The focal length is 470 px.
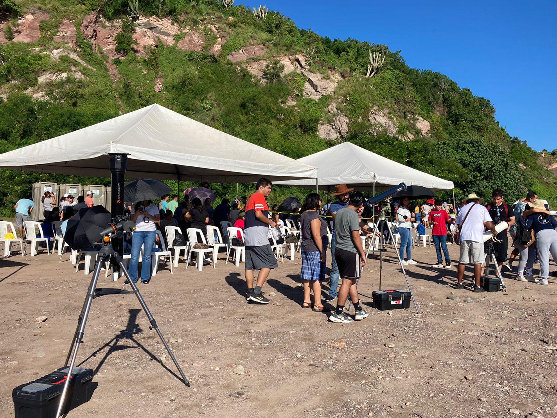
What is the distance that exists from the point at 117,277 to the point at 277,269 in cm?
335

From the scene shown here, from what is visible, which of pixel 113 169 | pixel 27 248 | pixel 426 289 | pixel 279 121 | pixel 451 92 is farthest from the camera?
pixel 451 92

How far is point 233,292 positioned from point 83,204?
5.88m

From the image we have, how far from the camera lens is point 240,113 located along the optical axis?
36.6 m

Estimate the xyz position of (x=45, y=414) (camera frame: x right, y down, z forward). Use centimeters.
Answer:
(-152, 134, 309)

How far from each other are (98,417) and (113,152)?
533 cm

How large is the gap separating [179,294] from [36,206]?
15385 millimetres

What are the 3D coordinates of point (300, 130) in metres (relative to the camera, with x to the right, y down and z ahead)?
(1.82, -6.29, 38.01)

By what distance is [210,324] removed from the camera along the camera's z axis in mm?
5644

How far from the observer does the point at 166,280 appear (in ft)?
27.8

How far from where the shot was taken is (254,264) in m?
6.72

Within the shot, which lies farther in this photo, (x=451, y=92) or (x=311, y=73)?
(x=451, y=92)

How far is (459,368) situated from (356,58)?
160ft

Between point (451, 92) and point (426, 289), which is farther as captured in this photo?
point (451, 92)

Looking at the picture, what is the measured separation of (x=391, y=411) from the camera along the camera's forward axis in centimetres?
340

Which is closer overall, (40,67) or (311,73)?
(40,67)

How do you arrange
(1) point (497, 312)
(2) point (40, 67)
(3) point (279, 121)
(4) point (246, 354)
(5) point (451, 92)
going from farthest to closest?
1. (5) point (451, 92)
2. (3) point (279, 121)
3. (2) point (40, 67)
4. (1) point (497, 312)
5. (4) point (246, 354)

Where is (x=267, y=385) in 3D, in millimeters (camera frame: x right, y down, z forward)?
(-91, 1458, 3880)

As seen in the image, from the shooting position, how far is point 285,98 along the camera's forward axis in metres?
39.4

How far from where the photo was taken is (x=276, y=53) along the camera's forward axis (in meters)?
42.3

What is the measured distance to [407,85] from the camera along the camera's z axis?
162 ft

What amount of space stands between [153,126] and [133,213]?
2104mm

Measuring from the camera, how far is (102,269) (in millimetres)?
8942
